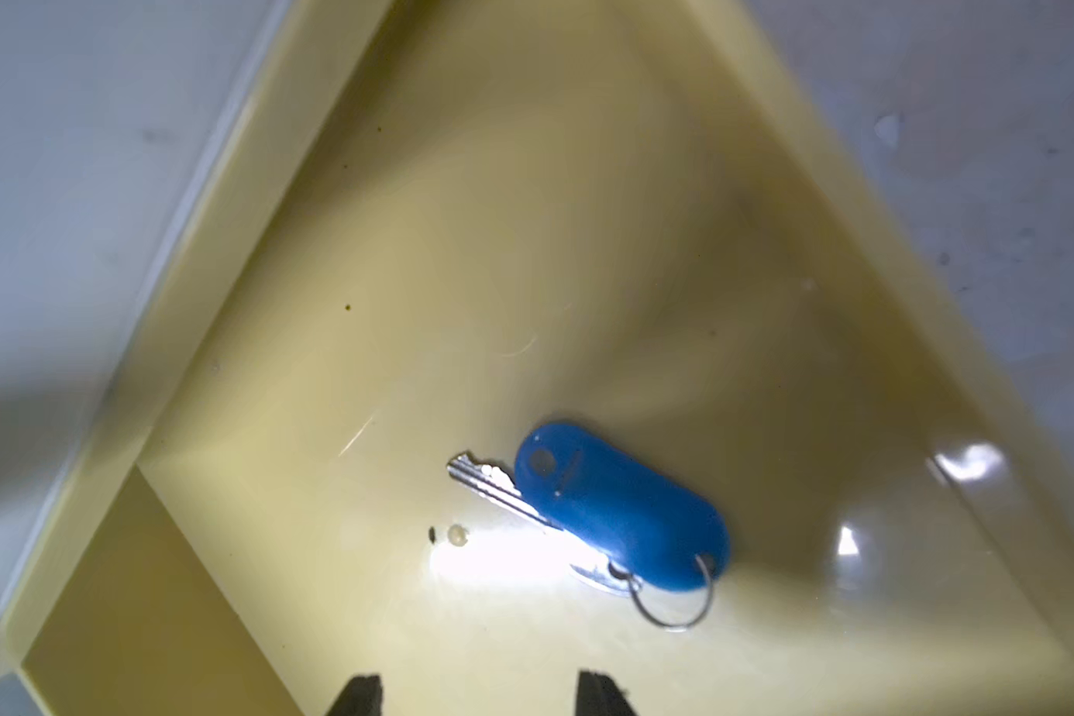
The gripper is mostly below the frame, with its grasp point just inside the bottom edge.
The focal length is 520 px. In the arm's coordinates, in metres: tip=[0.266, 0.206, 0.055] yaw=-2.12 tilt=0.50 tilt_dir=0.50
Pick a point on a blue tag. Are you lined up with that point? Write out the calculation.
Blue tag: pixel (587, 486)
Spot straight below the gripper: (538, 584)
Gap right in the picture ≈ 0.012 m
Gap up in the picture ≈ 0.030 m
Picture right, in the arm's axes = (cos(yaw), sin(yaw)) = (cos(-2.12), sin(-2.12)) = (-0.522, -0.853)
Picture up, in the arm's axes = (-sin(yaw), cos(yaw)) = (0.853, -0.522)
Move = gap right * picture right + gap up * picture up = 0.012 * (-0.522, -0.853) + 0.030 * (0.853, -0.522) = (0.019, -0.026) m
Goal = tip + move = (0.266, 0.206) + (0.019, -0.026) = (0.285, 0.180) m
Distance to move = sqrt(0.019^2 + (-0.026)^2) = 0.032 m
Lined up (within 0.02 m)? 0.032 >= 0.02, so no
